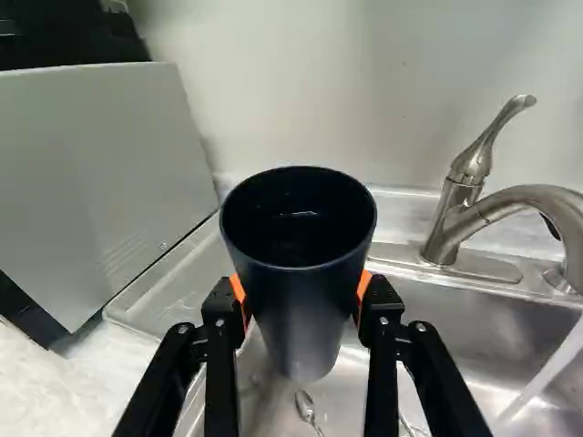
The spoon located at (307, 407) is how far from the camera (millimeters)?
The spoon located at (307, 407) sits about 393 mm away.

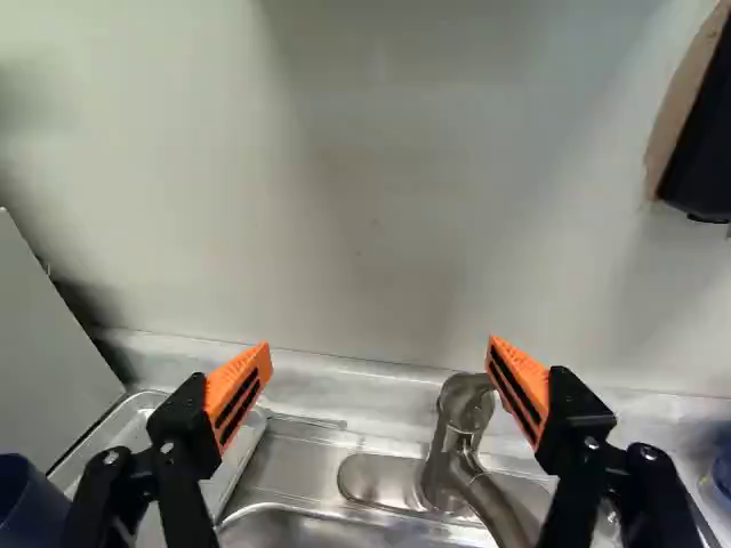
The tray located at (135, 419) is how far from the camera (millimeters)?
The tray located at (135, 419) sits about 420 mm away.

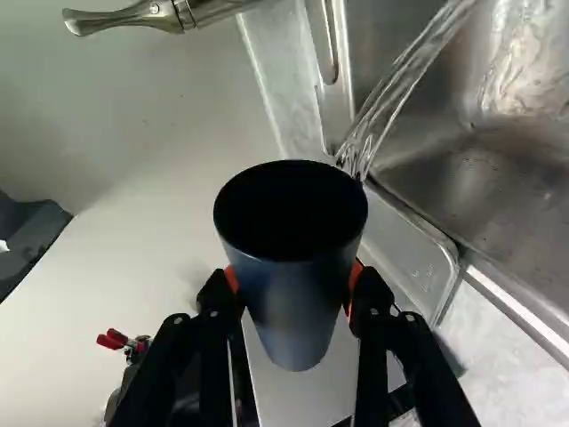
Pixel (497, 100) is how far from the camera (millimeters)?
Pixel (497, 100) sits about 302 mm away.

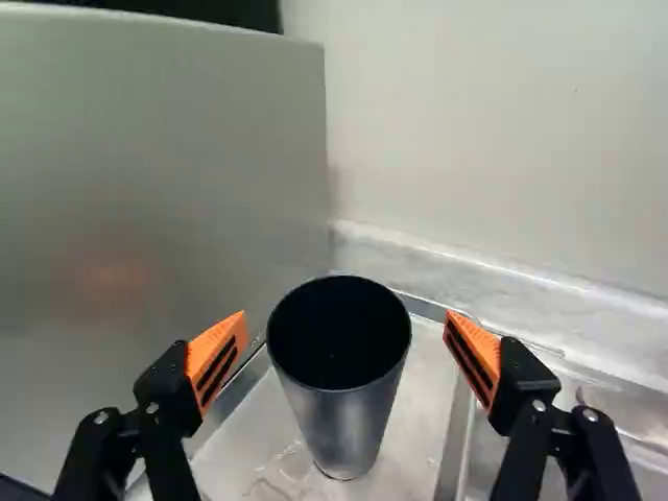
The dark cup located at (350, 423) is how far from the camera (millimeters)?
The dark cup located at (350, 423) sits about 137 mm away.

